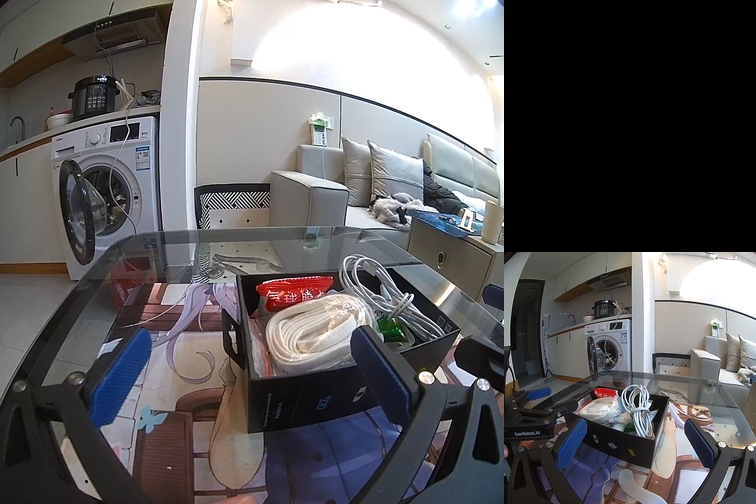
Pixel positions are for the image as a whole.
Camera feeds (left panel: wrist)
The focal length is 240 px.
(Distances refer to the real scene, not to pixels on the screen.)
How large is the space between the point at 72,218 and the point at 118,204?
0.869 feet

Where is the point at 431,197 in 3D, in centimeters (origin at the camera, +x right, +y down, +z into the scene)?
(130.7, -40.4, 134.6)

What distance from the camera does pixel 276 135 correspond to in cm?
151.3

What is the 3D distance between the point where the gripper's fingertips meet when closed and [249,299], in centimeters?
9.3

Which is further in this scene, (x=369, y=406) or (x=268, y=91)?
(x=268, y=91)

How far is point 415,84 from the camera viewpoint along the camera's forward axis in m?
1.43

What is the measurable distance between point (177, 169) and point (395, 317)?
1081 millimetres

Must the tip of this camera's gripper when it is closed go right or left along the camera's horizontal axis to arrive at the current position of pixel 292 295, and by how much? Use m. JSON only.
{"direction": "right", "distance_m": 0.033}

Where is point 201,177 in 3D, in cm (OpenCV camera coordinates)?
(-35.1, -52.0, 157.7)

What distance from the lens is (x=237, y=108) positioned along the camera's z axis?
141.3cm

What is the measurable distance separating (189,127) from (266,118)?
61.9cm

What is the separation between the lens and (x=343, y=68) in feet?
4.49

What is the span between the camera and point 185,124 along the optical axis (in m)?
0.96

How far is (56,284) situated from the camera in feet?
3.58

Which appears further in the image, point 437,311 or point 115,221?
point 115,221

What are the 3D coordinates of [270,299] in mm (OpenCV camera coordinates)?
(15, 38, 186)

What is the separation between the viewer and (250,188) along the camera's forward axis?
162.6 cm

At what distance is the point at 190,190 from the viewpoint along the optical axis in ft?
4.13

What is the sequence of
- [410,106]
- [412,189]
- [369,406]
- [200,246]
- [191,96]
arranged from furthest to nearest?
1. [410,106]
2. [412,189]
3. [191,96]
4. [200,246]
5. [369,406]

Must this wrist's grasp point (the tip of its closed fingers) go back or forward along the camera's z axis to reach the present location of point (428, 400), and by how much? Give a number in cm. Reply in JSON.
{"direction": "back", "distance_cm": 7.9}

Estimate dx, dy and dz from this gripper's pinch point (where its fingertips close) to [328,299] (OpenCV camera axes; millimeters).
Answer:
(59, -1, 47)

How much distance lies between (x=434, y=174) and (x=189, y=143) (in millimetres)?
1969

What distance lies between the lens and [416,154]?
1.63 metres

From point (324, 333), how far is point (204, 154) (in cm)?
158.8

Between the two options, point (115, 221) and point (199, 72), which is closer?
point (115, 221)

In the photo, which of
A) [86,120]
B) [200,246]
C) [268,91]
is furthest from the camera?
[268,91]

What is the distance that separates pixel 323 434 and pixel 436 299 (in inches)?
12.23
